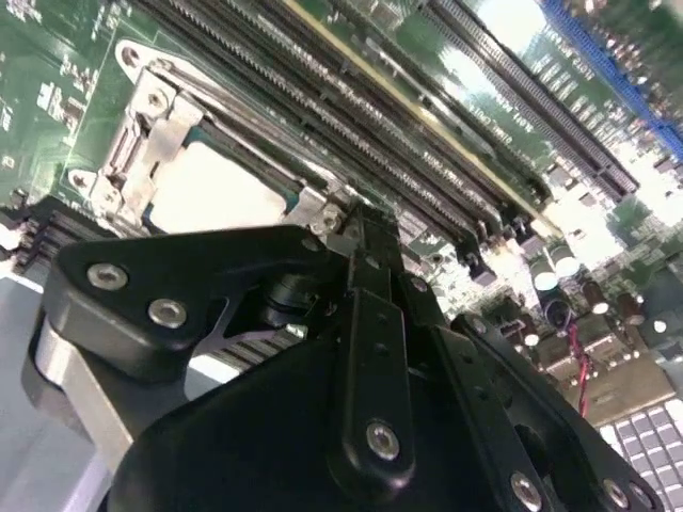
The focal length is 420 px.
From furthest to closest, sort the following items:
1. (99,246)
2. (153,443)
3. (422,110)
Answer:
(422,110) → (99,246) → (153,443)

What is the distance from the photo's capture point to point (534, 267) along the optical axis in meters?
0.166

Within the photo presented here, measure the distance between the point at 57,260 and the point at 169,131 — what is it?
3.16 inches

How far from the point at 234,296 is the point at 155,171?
0.251 ft

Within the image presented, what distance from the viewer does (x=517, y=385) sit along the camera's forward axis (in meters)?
0.105

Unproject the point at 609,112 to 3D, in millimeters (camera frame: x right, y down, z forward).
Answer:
(83, -43, 128)

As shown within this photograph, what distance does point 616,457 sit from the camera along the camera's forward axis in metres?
0.090

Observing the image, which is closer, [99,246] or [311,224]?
[99,246]

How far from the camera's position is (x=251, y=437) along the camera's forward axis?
0.206ft

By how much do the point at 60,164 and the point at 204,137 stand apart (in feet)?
0.209

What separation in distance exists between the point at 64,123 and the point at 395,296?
130 millimetres

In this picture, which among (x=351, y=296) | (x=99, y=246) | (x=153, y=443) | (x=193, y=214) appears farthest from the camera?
(x=193, y=214)

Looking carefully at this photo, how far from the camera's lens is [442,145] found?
13.8 cm

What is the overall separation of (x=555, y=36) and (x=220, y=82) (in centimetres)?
9.9

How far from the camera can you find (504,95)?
0.416 feet

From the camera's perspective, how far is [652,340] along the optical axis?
6.48 inches

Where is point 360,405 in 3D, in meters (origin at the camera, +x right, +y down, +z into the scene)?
(0.003, 0.025, 0.069)

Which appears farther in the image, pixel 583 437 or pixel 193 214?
pixel 193 214

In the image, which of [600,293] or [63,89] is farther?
[600,293]

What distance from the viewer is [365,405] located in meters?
0.069

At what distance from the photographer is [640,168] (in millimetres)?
138

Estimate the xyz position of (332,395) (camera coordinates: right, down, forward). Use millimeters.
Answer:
(-1, 25, 75)

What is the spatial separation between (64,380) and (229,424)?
3.5 centimetres
